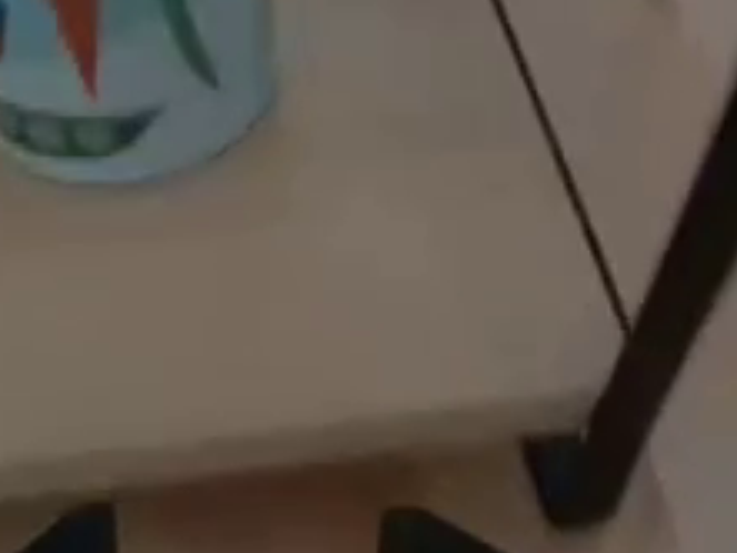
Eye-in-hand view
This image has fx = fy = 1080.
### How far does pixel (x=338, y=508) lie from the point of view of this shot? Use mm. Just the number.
214

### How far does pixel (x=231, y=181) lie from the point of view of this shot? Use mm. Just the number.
208

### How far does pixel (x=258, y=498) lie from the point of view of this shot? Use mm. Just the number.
215

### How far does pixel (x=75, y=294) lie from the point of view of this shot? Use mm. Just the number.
191

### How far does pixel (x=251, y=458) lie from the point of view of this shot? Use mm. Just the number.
173

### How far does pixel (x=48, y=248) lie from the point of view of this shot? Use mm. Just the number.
198

